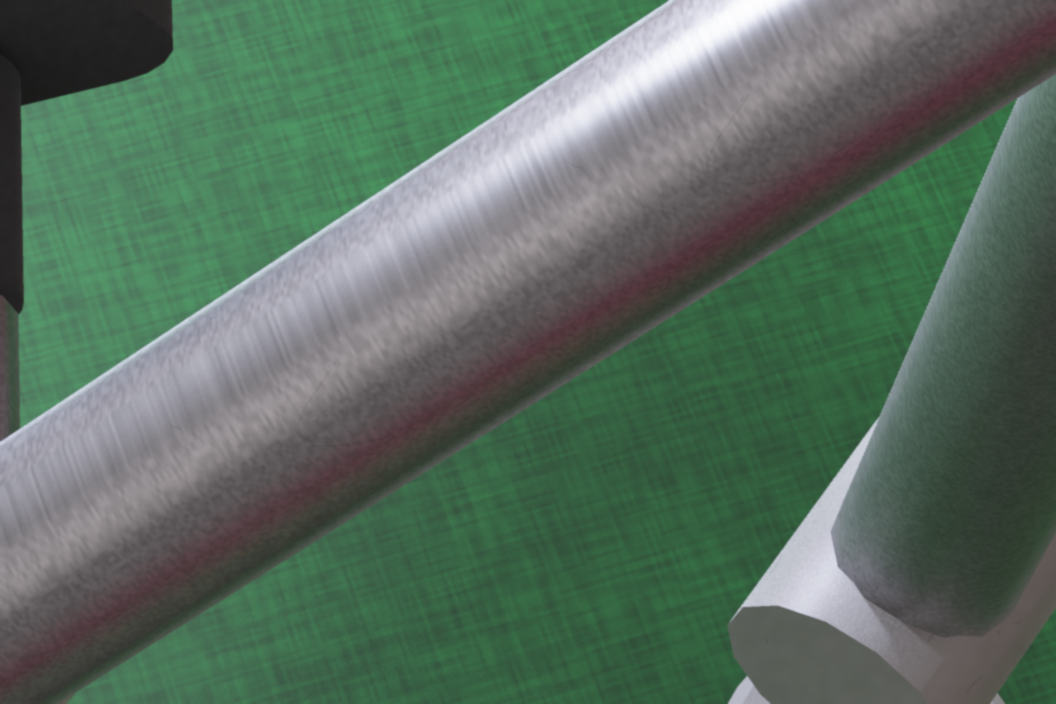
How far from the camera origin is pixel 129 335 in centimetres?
128.4

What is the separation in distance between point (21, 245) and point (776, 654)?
25.8cm

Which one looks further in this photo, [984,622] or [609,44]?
[984,622]

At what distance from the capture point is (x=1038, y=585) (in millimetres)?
1087

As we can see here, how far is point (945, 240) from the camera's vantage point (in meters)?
1.308

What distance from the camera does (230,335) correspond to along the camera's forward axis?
2.739 ft

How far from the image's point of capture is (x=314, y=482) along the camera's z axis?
32.83 inches

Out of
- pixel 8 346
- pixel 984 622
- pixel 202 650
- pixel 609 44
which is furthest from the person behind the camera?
pixel 202 650

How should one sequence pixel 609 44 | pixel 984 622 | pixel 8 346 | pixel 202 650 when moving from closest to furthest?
pixel 609 44 → pixel 8 346 → pixel 984 622 → pixel 202 650

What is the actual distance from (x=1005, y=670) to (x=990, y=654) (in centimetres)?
1.2

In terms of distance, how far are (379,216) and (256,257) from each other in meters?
0.473

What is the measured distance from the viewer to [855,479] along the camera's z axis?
1052 millimetres

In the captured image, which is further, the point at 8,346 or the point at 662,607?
the point at 662,607

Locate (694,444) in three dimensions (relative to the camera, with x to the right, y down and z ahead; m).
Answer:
(0.046, 0.026, 1.272)

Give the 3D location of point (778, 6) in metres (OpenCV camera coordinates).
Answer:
(0.043, -0.060, 0.792)

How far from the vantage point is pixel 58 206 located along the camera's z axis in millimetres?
1304

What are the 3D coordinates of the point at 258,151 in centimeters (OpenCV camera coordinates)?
(-7.7, -5.8, 131.5)

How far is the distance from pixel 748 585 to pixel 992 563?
0.225 meters

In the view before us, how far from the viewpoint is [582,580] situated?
125.0 centimetres

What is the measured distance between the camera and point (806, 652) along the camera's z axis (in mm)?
1081

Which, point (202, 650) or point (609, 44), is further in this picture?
point (202, 650)

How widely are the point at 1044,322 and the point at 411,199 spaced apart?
6.44 inches
